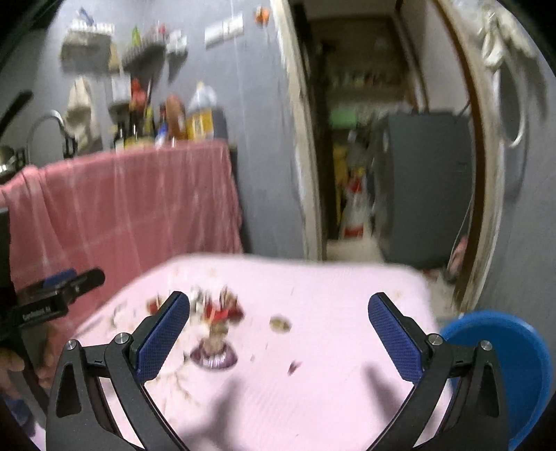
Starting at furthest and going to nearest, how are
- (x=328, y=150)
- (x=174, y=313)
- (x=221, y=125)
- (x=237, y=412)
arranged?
(x=328, y=150) > (x=221, y=125) > (x=237, y=412) > (x=174, y=313)

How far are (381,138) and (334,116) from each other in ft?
2.28

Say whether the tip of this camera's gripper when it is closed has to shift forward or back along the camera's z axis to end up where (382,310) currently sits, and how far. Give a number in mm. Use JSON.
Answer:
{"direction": "back", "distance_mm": 39}

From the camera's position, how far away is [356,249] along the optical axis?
4.613ft

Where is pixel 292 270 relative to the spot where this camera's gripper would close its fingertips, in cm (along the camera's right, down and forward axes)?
(2.4, 2.4, 19.4)

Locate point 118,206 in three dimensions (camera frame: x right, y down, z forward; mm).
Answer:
(-283, -44, 307)

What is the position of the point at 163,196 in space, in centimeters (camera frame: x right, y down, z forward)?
(-24.2, -7.6, 41.1)

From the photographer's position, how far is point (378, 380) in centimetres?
12.3

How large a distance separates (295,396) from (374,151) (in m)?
1.41

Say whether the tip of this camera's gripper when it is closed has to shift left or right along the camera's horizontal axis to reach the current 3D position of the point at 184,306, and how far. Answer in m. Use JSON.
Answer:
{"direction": "left", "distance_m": 0.048}

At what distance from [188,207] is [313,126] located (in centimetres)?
48.8

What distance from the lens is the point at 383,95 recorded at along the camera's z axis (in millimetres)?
1408

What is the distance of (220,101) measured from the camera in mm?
648

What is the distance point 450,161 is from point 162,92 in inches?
54.74

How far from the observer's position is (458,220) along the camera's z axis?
808 mm

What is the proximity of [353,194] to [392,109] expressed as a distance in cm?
91.4

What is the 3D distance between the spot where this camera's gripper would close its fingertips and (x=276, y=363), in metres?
0.09

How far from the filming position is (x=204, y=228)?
0.55 meters

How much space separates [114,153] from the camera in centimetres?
28.5

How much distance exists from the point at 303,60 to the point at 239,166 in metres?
0.49

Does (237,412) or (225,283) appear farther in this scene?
(225,283)

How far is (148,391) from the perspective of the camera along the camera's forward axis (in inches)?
4.72

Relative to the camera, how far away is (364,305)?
21.6 centimetres

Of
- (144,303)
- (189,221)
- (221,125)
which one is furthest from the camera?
(221,125)

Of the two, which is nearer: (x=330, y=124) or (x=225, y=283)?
(x=225, y=283)

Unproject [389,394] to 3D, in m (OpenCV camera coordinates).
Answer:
(0.085, 0.122, 0.106)

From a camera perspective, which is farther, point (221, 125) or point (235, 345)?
point (221, 125)
